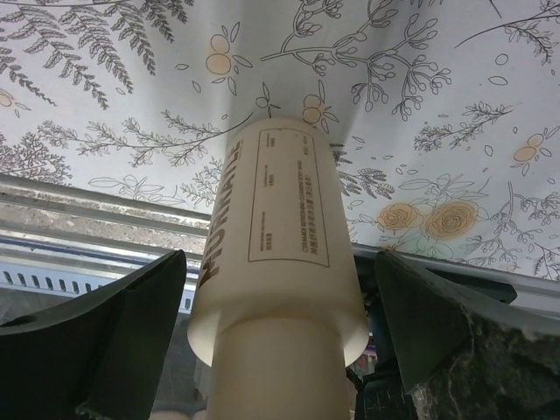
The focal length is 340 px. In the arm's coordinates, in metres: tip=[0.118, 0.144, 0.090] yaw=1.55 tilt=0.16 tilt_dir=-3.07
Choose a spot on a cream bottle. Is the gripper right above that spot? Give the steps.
Cream bottle: at (278, 325)
Spot straight below the gripper: (284, 153)
Offset right in the picture ≈ 0.000 m
Offset up in the picture ≈ 0.015 m (measured parallel to the ground, though from here the point appears below the landing spot)
Picture right, in the arm's axes = (cos(yaw), sin(yaw)) = (cos(1.55), sin(1.55)) = (0.021, 1.000)
Picture up, in the arm's axes = (-sin(yaw), cos(yaw)) = (-1.000, 0.021)
Move = offset right × picture right + offset up × picture up = 0.000 × (0.021, 1.000) + 0.015 × (-1.000, 0.021) = (-0.015, 0.000) m
Goal = tip + move = (0.118, 0.144) + (-0.015, 0.000) = (0.103, 0.144) m
Distance to move = √((-0.015)² + 0.000²) = 0.015 m
Lined up (within 0.02 m)? 0.015 < 0.02, so yes
